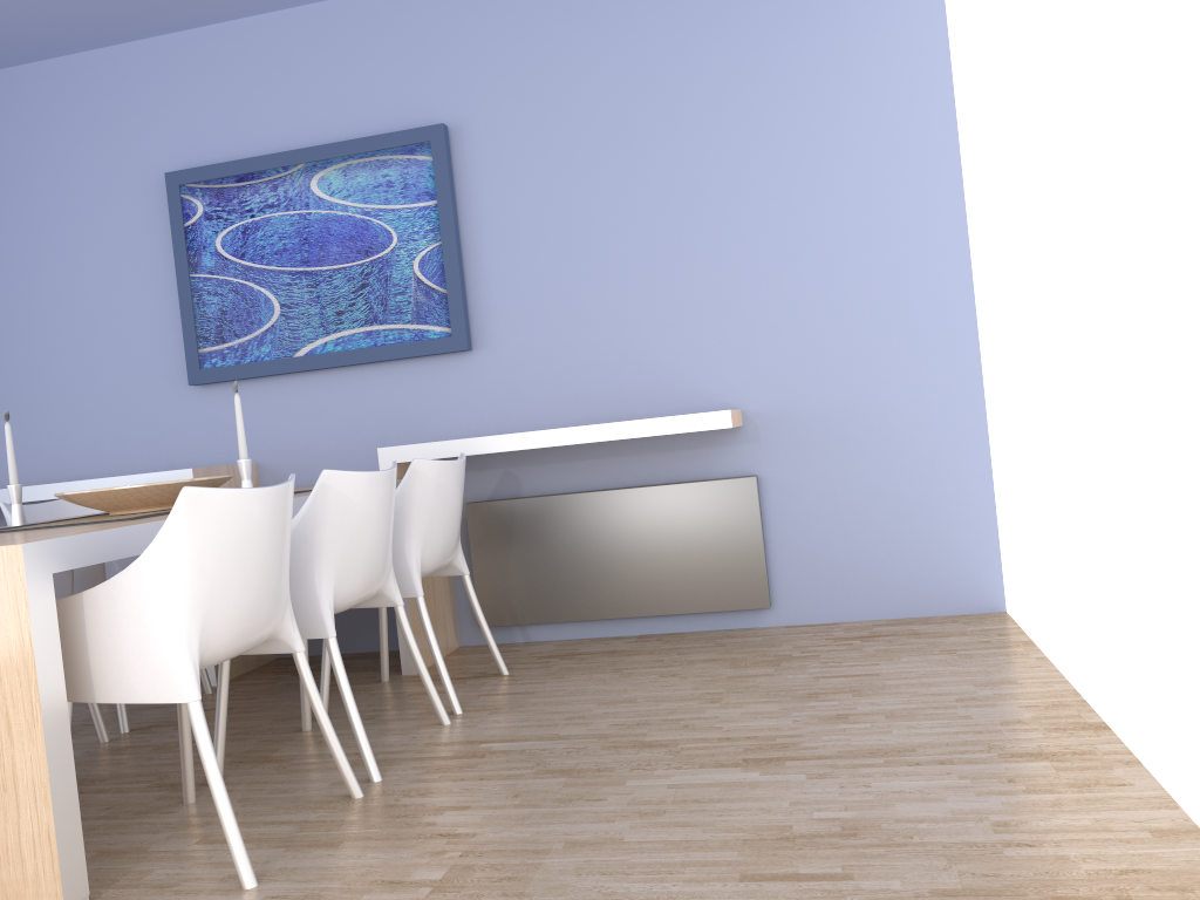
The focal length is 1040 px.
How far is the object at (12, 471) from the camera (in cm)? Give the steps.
Edges: (7, 410), (18, 525)
Real size ≈ 34.5 cm
Apparent size = sqrt((18 - 7)^2 + (525 - 410)^2) = 116 px
Distance from the camera = focal length * real size / apparent size = 1040 * 34.5 / 116 = 309.3 cm
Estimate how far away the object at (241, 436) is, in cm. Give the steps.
Edges: (236, 380), (246, 488)
Real size ≈ 30.3 cm
Apparent size = sqrt((246 - 236)^2 + (488 - 380)^2) = 108 px
Distance from the camera = focal length * real size / apparent size = 1040 * 30.3 / 108 = 291.8 cm
